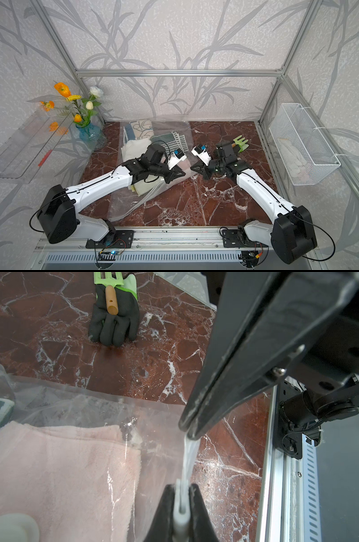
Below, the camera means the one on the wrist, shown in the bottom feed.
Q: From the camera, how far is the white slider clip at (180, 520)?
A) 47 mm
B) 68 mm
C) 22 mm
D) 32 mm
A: B)
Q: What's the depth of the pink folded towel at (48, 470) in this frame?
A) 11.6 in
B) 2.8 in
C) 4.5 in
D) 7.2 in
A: D)
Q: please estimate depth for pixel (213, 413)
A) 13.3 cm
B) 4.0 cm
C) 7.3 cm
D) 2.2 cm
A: C)
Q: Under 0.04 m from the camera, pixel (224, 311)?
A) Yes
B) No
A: B)
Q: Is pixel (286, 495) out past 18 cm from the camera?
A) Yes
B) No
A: A)
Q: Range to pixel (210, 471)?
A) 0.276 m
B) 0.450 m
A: A)
